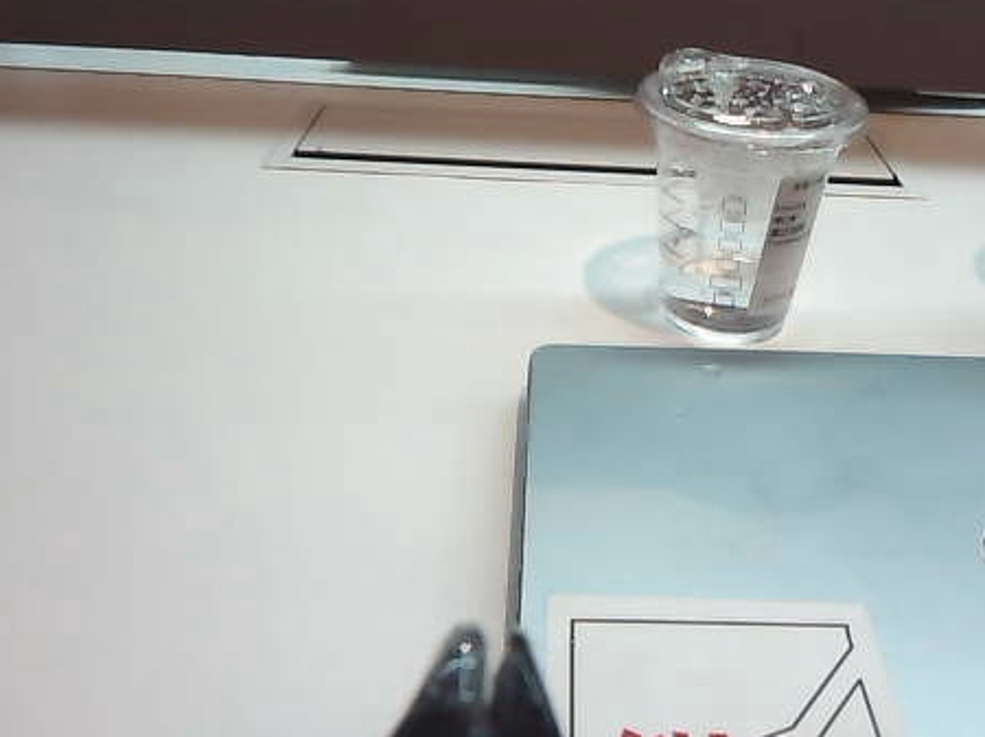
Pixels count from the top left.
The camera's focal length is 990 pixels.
What forward advance puts the fingertips level with the lid at (710, 92) in centimeters? Round it. Answer in JSON.

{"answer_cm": 33}

How much left-right adjustment before the fingers are lined up with the lid at (710, 92) in centimeters? Round it. Answer in JSON. Positive means right.

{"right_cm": 6}

